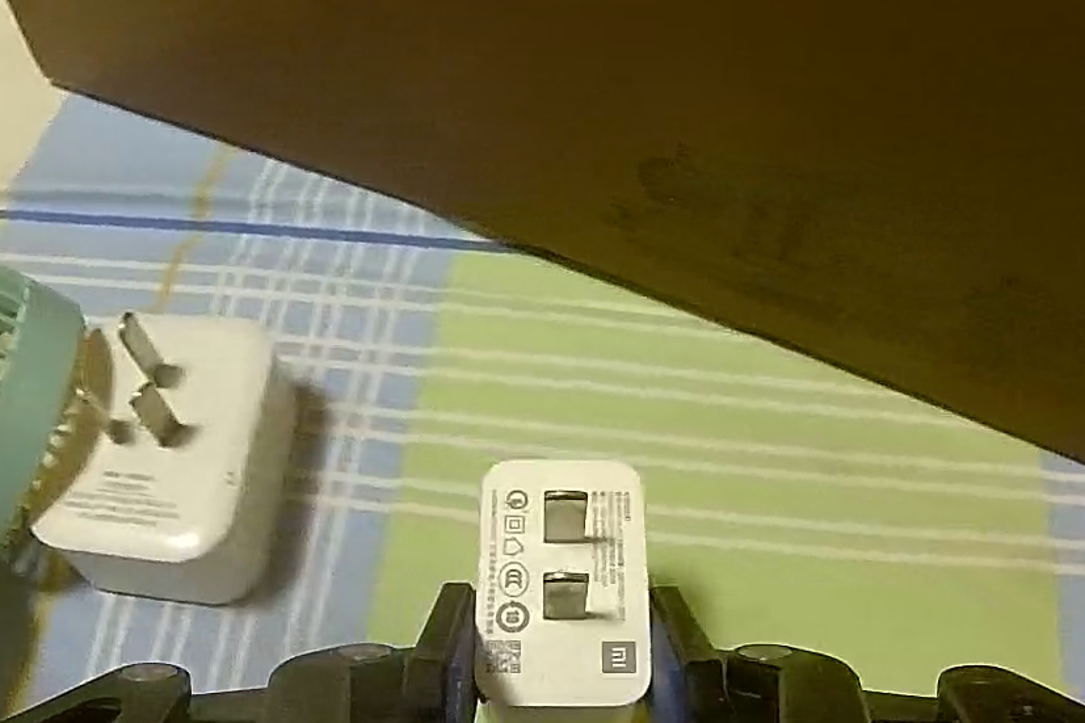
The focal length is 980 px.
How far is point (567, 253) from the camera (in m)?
0.241
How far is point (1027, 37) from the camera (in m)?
0.135
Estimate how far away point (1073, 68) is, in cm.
13.4
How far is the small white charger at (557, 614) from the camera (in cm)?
13.3
